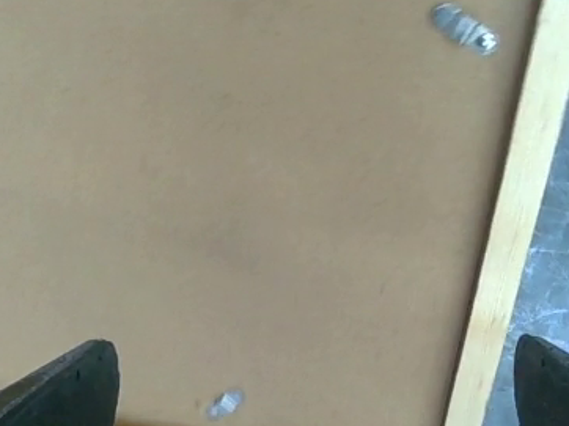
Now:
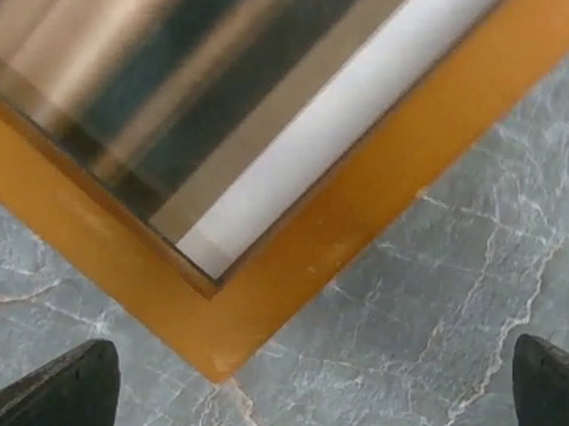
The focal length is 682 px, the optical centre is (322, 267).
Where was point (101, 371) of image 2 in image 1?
on the gripper
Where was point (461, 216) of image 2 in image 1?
out of view
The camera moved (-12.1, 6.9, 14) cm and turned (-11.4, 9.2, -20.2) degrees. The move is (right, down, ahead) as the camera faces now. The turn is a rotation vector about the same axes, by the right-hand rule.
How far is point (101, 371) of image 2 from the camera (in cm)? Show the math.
Same point in image 1: it moves with the camera, so can't triangulate
Estimated depth ≈ 13.6 cm
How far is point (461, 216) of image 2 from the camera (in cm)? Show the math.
Same point in image 1: out of view, so can't triangulate
Estimated depth ≈ 20.6 cm
